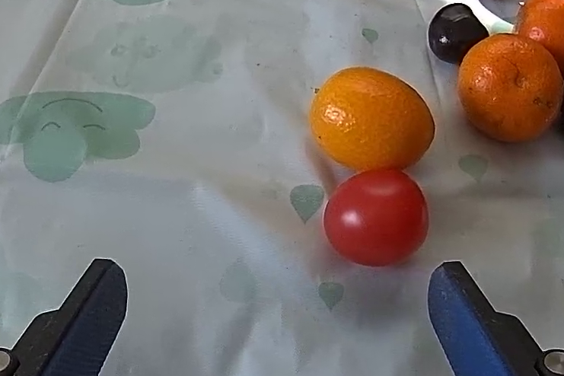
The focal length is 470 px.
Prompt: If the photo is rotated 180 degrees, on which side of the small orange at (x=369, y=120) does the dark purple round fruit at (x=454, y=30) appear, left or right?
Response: left

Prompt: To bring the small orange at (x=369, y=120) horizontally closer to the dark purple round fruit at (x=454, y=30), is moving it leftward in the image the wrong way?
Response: yes

